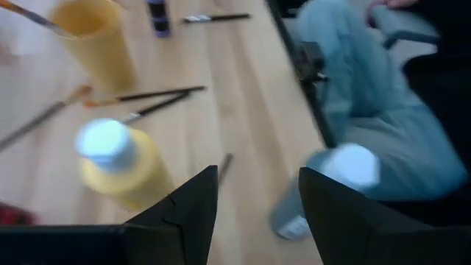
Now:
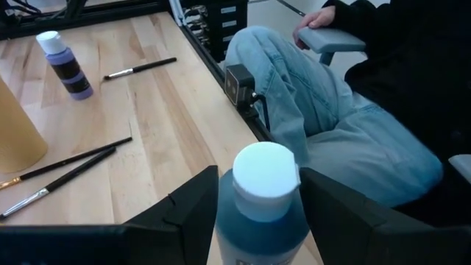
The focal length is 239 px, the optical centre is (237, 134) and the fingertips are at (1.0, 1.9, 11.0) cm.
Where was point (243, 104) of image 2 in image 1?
[307, 81]
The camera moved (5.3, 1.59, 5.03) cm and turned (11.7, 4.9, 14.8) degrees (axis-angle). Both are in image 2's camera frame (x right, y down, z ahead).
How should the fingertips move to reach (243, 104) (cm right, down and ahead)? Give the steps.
Match in image 1: (307, 81)
Lens distortion: small
Without the rotation = (307, 81) rotated by (-11.7, -4.9, -14.8) degrees = (275, 118)
Parallax in x = 275 - 243 = 32 px
Pixels from centre = 275 - 237 = 38 px
Depth = (focal length × move right - pixels from centre × move ahead) / parallax = (239 × 5.3 - 38 × 5.03) / 32 = (1266.7 - 191.14) / 32 = 1075.56 / 32 = 33.6 cm
Right of the camera = (x - centre x) × depth / focal length = (243 - 237) × 33.6 / 239 = 0.8 cm
Down from the camera = (y - centre y) × depth / focal length = (104 - 134) × 33.6 / 239 = -4.2 cm
Offset = (right, down, depth) - fingertips = (0.8, -4.2, 33.6) - (1.0, 1.9, 11.0) = (-0.2, -6.1, 22.6) cm
Between the fingers? no
